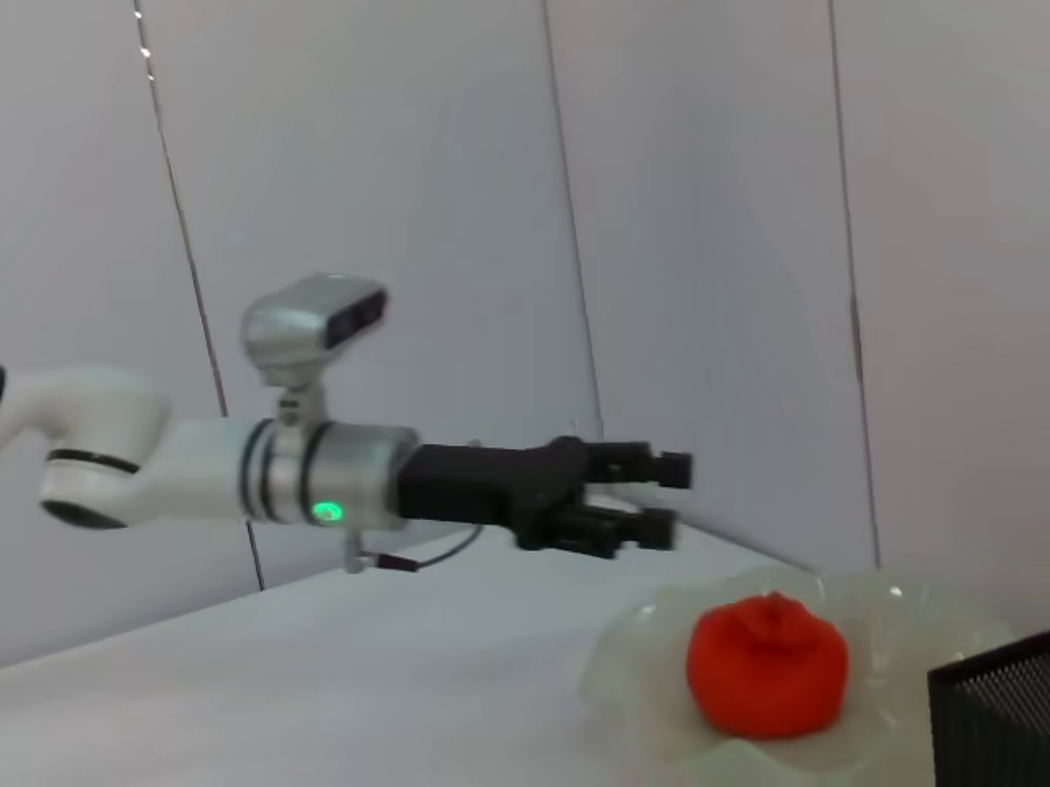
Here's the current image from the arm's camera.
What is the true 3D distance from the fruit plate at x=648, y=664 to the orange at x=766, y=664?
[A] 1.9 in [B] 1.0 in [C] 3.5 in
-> [C]
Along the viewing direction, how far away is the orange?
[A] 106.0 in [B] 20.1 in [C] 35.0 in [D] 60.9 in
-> [B]
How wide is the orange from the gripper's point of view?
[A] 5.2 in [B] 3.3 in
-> [B]
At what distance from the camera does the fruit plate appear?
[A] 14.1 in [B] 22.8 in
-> [B]
